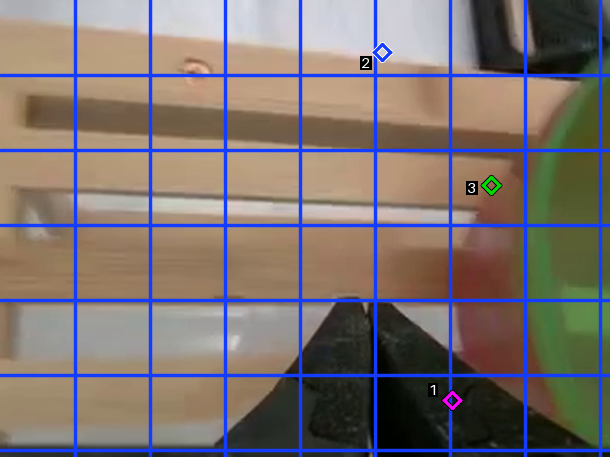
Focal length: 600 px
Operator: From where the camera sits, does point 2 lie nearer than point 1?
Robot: No
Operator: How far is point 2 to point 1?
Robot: 34.6 cm
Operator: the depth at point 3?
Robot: 17.0 cm
